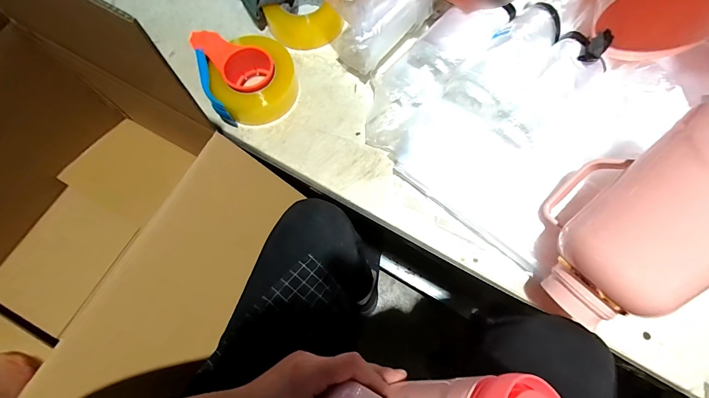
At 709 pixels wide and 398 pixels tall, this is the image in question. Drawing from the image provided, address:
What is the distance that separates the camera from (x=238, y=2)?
60.9 centimetres

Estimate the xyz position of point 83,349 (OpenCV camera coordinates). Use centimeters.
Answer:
(-32.7, 18.2, 40.3)

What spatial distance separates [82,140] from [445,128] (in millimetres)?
820

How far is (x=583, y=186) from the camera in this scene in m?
0.445

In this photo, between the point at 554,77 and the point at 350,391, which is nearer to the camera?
the point at 350,391

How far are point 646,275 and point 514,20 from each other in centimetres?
38.5

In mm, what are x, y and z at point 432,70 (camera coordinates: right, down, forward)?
(116, -192, 498)

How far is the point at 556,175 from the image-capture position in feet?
1.549

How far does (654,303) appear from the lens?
1.097 ft

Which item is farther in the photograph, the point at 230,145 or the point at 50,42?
the point at 50,42

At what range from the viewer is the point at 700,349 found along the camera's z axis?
41.2 cm

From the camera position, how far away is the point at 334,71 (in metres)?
0.561

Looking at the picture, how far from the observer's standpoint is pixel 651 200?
327 mm

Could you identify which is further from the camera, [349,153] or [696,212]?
[349,153]

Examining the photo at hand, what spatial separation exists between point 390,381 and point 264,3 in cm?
58.2

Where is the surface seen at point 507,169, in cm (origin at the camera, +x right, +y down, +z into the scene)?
(22.9, -4.5, 50.2)

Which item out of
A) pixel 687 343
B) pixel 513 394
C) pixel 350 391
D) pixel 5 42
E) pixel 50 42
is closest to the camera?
pixel 513 394

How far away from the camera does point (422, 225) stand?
18.58 inches

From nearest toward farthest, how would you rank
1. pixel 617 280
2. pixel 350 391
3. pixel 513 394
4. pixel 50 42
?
pixel 513 394 → pixel 350 391 → pixel 617 280 → pixel 50 42

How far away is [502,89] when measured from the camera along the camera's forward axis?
45.8 centimetres

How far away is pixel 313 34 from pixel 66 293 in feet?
2.652

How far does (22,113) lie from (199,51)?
0.385 m

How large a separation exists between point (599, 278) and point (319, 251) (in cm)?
31.2
